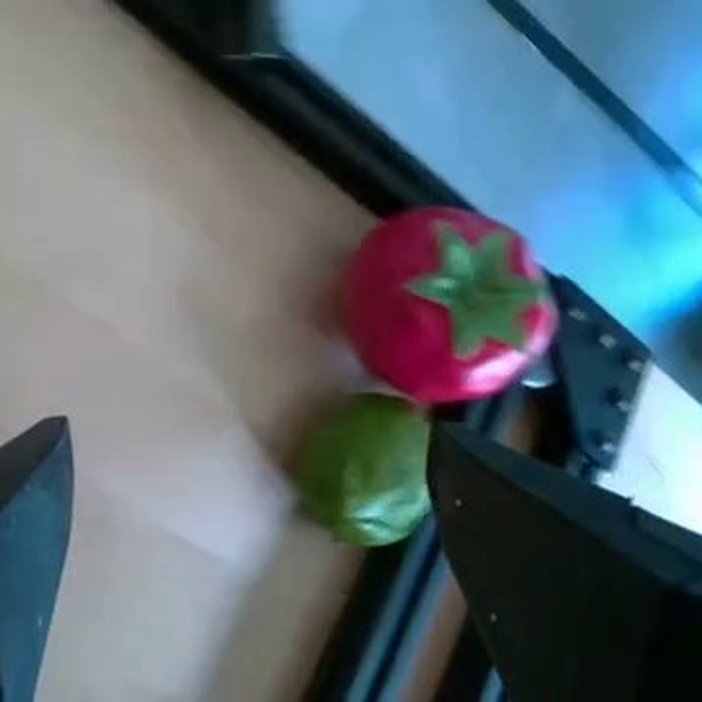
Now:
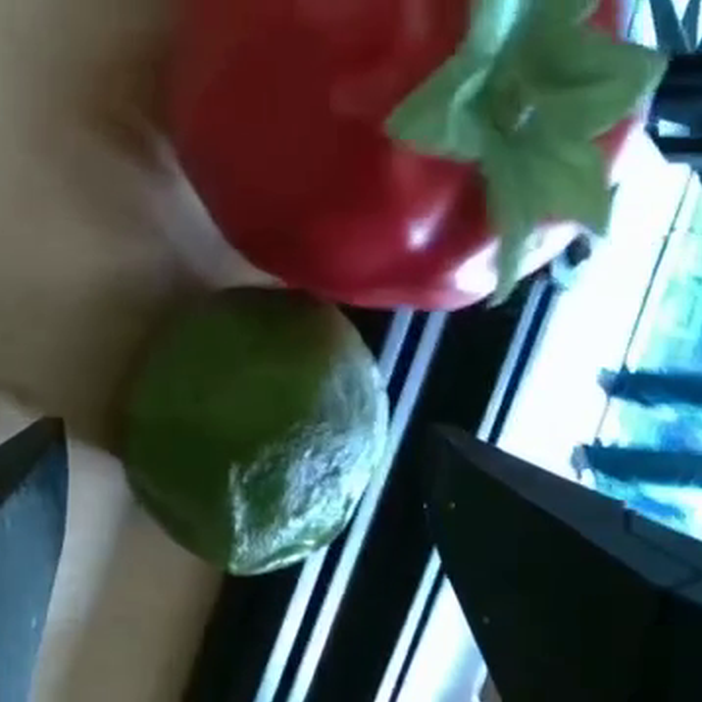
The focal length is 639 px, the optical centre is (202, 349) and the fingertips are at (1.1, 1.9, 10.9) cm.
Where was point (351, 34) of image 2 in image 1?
[400, 267]
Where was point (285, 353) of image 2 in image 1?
[380, 413]
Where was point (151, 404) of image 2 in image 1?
[314, 447]
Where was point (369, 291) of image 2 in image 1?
[425, 387]
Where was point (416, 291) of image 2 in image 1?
[450, 387]
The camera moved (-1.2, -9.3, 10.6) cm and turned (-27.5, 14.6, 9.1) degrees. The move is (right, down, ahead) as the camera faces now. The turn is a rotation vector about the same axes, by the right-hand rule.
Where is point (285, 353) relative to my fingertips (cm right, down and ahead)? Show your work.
Match in image 1: (380, 413)
Lens distortion: small
Without the rotation = (380, 413) rotated by (27.5, -14.6, -9.1) degrees = (200, 79)
Disparity in y = 79 - 353 = -274 px
Pixels from centre = 79 - 349 = -270 px
Depth = (focal length * move down - pixels from centre * move ahead) / disparity = (639 * (-9.3) - (-270) * 10.6) / (-274) = (-5942.7 - (-2862)) / (-274) = -3080.7 / (-274) = 11.2 cm
Right of the camera = (x - centre x) * depth / focal length = (285 - 202) * 11.2 / 639 = 1.5 cm
Down from the camera = (y - centre y) * depth / focal length = (353 - 349) * 11.2 / 639 = 0.1 cm
Offset = (right, down, depth) - fingertips = (1.5, 0.1, 11.2) - (1.1, 1.9, 10.9) = (0.4, -1.8, 0.3) cm
Is that point where the fingertips would close? maybe
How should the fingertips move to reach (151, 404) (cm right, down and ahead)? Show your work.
Match in image 1: (314, 447)
Lens distortion: small
Without the rotation = (314, 447) rotated by (27.5, -14.6, -9.1) degrees = (138, 125)
Disparity in y = 125 - 404 = -279 px
Pixels from centre = 125 - 349 = -224 px
Depth = (focal length * move down - pixels from centre * move ahead) / disparity = (639 * (-9.3) - (-224) * 10.6) / (-279) = (-5942.7 - (-2374.4)) / (-279) = -3568.3 / (-279) = 12.8 cm
Right of the camera = (x - centre x) * depth / focal length = (151 - 202) * 12.8 / 639 = -1.0 cm
Down from the camera = (y - centre y) * depth / focal length = (404 - 349) * 12.8 / 639 = 1.1 cm
Offset = (right, down, depth) - fingertips = (-1.0, 1.1, 12.8) - (1.1, 1.9, 10.9) = (-2.1, -0.8, 1.9) cm
Is that point where the fingertips would close? no
